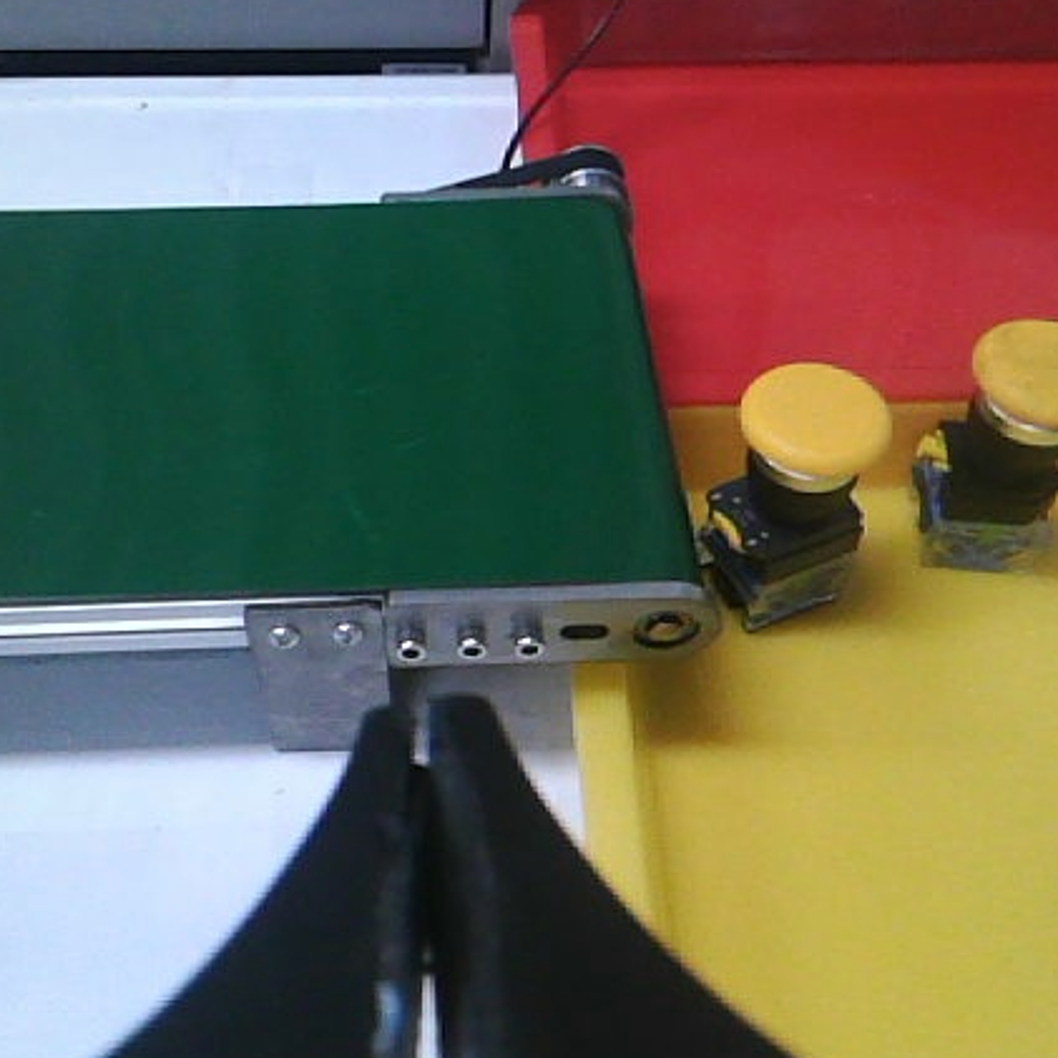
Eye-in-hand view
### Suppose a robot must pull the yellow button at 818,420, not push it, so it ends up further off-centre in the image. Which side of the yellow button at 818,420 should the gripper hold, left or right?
right

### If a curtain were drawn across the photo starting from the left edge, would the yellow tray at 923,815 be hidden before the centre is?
no

